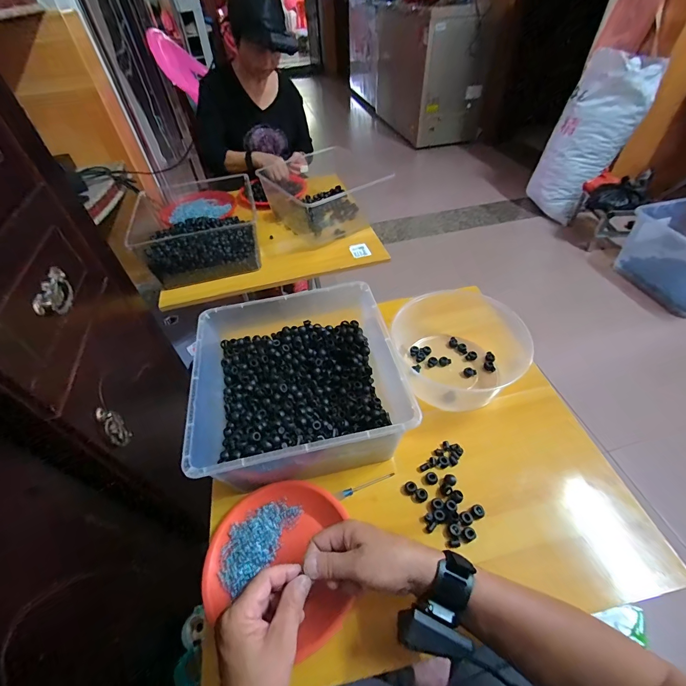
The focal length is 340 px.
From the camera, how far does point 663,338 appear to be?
4.277ft

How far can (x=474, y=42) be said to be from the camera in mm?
1858

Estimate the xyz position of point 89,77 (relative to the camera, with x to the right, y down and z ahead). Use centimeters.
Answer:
(-77.5, -81.4, 104.8)

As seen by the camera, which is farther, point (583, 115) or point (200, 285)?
point (583, 115)

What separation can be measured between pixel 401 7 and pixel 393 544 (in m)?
2.91

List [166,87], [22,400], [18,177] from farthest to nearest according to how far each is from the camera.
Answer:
[166,87] → [18,177] → [22,400]

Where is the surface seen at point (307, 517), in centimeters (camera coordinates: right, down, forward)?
(-5.1, 25.0, 49.1)

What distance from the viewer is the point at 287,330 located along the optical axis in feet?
2.11

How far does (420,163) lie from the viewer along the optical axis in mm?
2426

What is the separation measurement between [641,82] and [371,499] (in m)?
1.78

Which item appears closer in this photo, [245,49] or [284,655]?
[284,655]

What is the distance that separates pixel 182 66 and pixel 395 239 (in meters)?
1.38

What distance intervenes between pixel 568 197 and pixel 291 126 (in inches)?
51.00

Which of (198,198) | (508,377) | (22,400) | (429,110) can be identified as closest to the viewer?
(22,400)

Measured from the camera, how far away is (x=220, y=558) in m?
0.45

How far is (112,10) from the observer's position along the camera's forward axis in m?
1.56

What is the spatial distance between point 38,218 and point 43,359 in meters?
0.20

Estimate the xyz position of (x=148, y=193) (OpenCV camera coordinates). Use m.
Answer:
(-0.799, -0.616, 1.408)

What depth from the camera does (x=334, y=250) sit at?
91.6 cm

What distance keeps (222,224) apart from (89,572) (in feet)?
2.57

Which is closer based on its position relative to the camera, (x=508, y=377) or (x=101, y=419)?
(x=101, y=419)

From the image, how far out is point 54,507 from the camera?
0.47 metres

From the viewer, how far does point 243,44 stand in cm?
103.5
